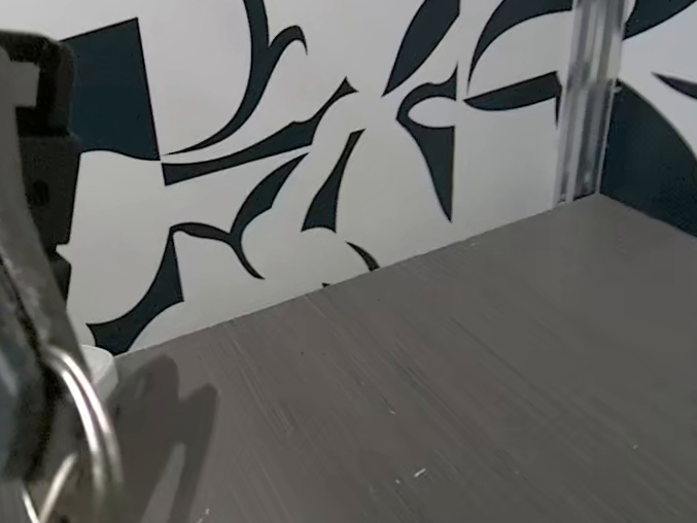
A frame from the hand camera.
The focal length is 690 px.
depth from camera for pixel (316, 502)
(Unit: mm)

535

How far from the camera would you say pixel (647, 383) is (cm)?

65.2

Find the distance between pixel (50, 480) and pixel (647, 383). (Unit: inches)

24.7

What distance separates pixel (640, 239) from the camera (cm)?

83.1

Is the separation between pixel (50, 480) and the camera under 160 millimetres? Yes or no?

Yes.

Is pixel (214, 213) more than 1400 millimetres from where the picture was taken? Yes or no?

No.

